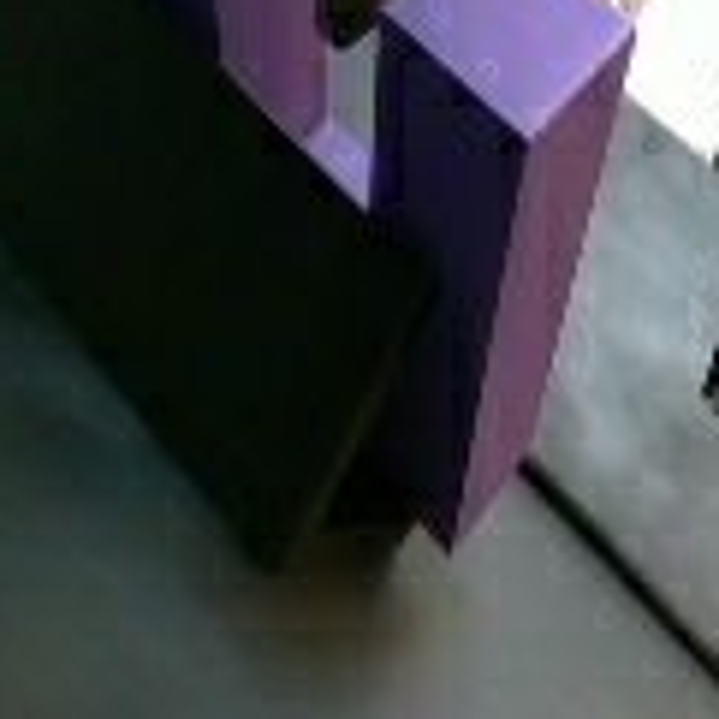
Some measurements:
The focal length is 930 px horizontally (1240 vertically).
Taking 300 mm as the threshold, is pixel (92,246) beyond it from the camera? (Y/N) N
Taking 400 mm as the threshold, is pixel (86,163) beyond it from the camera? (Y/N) N
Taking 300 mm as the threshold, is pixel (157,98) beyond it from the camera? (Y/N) N
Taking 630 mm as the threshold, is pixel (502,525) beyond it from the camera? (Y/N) N
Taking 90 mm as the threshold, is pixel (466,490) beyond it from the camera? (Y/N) Y
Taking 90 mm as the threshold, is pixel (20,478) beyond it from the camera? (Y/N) Y
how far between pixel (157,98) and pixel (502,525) 167 mm
